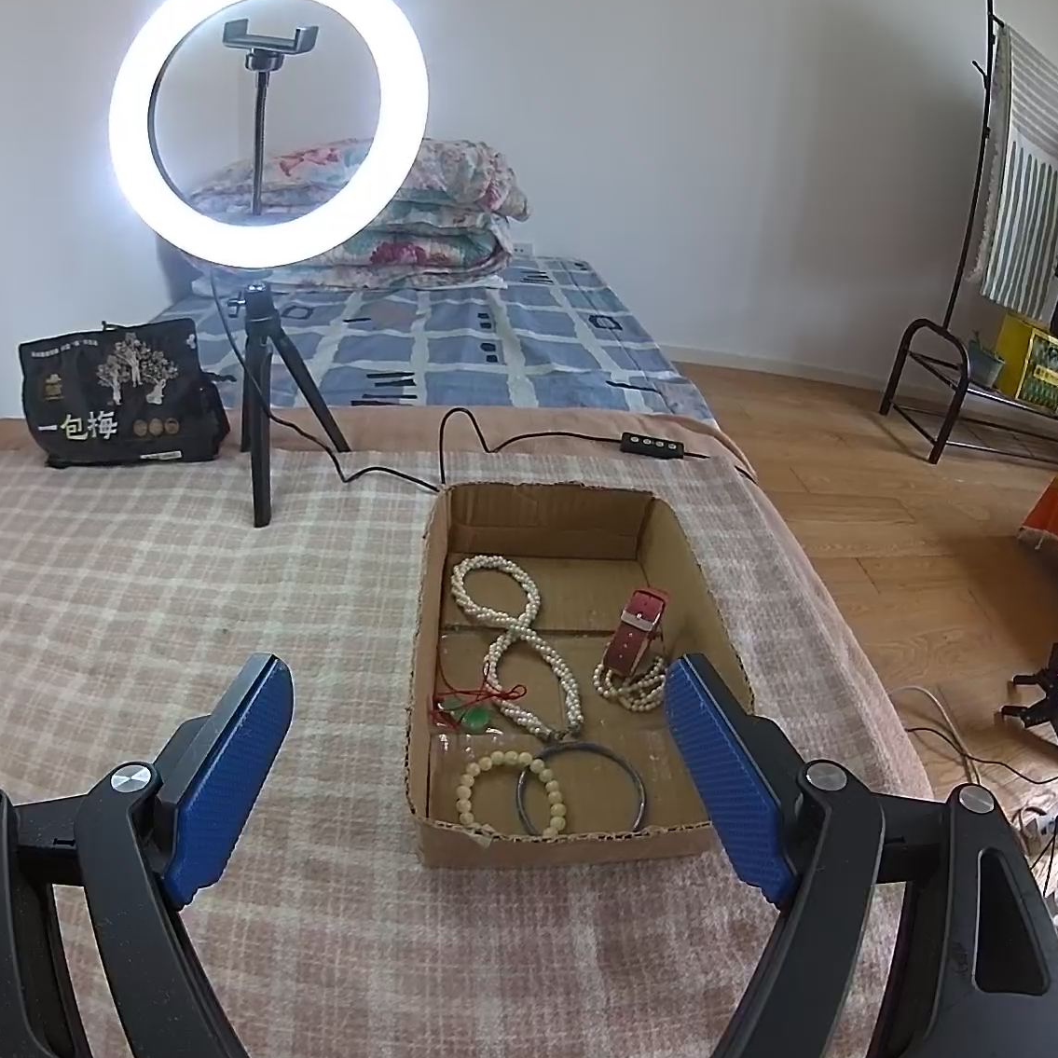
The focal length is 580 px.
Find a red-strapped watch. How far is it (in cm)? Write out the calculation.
Location: (638, 630)
Opposite edges: (618, 675), (653, 590)
Apparent size = sqrt((653 - 618)**2 + (675 - 590)**2) = 92 px
True size ~ 5.3 cm
Depth = focal length * true size / apparent size = 580 * 5.3 / 92 = 33.4 cm
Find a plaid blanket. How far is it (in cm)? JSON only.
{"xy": [32, 635], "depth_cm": 32.9}
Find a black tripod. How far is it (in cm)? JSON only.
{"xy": [265, 49], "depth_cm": 28.1}
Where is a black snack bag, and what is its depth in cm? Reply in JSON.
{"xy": [115, 394], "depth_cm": 48.7}
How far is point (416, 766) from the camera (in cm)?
24.7
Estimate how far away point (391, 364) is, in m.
0.792
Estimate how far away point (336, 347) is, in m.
0.836
